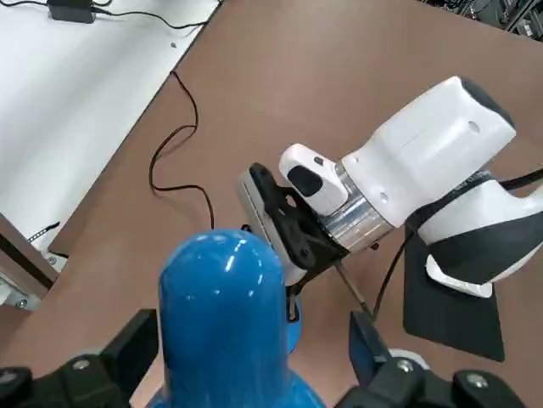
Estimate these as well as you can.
distance from camera to the lampshade located at (x=222, y=293)? Round it. Spell it out.
=> twelve centimetres
Give the lateral move that would center the gripper on the lampshade located at (x=222, y=293). Round it. Spell it out.
=> one centimetre left
Is moving up or moving down in the wrist cam view what aims the gripper at the lampshade located at (x=222, y=293)?
=> up
